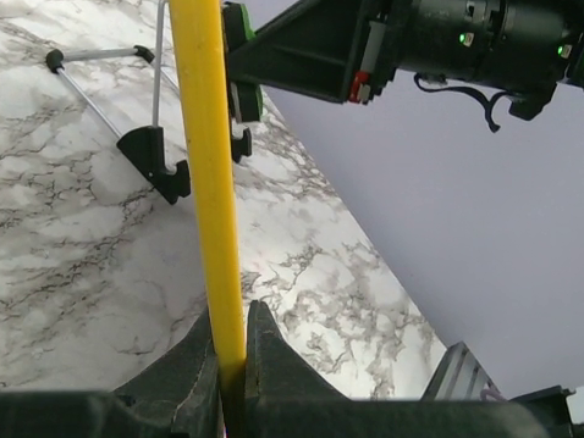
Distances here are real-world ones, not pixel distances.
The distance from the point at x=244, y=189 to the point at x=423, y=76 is 10.2 inches.
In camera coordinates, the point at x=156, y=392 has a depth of 3.0 inches.
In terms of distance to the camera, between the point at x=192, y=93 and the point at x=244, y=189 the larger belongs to the point at x=244, y=189.
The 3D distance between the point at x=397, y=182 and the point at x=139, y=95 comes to 15.5 inches.
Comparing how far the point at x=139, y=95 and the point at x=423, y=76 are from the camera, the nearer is the point at x=423, y=76.
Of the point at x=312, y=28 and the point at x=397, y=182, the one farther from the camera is the point at x=397, y=182.
